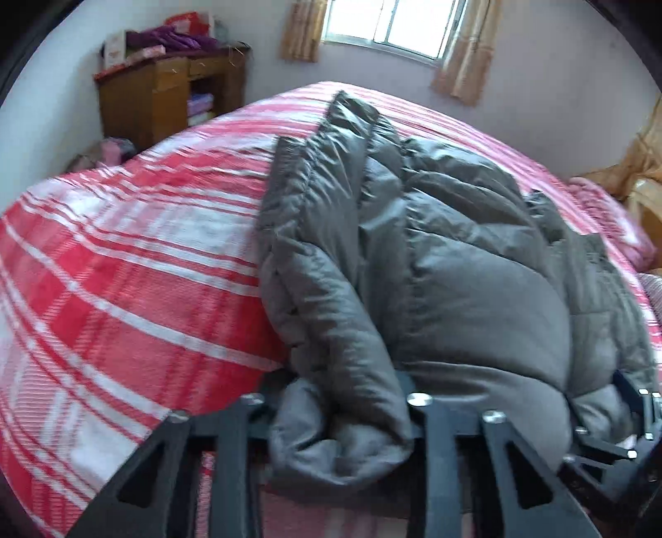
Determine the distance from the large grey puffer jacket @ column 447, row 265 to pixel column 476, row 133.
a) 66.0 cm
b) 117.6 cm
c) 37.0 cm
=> b
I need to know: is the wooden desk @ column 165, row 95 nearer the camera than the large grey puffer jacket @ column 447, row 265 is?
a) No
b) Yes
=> a
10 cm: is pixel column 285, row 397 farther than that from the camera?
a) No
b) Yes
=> a
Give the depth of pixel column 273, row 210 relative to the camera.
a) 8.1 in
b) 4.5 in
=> b
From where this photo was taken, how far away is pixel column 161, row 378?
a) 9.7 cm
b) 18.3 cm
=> a
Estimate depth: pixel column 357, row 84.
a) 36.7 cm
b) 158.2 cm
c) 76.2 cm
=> b
